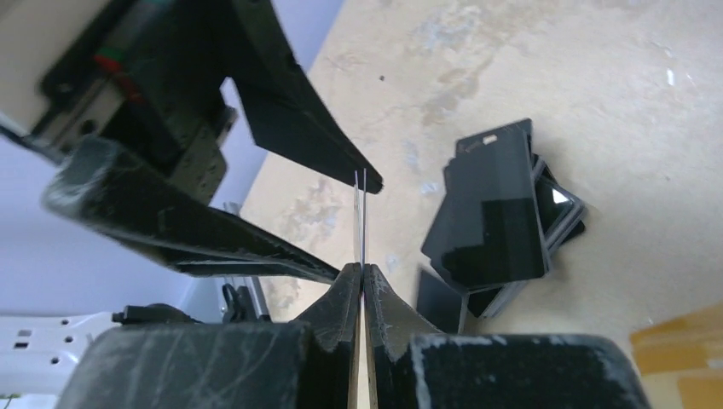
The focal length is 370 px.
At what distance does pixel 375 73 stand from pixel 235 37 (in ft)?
0.917

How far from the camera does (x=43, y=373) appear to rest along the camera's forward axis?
30.3 cm

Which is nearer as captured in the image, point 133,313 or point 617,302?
point 617,302

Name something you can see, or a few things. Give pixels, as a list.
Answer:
- black credit card [361, 224]

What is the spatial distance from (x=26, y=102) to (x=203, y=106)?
62 mm

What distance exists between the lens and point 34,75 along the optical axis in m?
0.093

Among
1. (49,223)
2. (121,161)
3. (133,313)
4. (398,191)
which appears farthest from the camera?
(49,223)

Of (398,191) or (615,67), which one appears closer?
(615,67)

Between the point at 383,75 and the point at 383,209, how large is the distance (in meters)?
0.148

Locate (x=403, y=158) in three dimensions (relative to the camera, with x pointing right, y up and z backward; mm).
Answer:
(31, 45, -327)

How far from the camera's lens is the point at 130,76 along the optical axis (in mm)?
108

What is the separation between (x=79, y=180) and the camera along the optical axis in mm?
92

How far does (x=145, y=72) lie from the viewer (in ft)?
0.369

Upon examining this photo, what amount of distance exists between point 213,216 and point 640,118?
0.697ft

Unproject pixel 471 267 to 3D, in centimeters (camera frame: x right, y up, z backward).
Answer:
(5.9, -3.3, -21.3)

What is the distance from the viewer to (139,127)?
0.427 ft

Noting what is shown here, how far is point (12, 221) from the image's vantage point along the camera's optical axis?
1.670ft

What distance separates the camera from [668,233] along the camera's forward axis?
0.561 feet
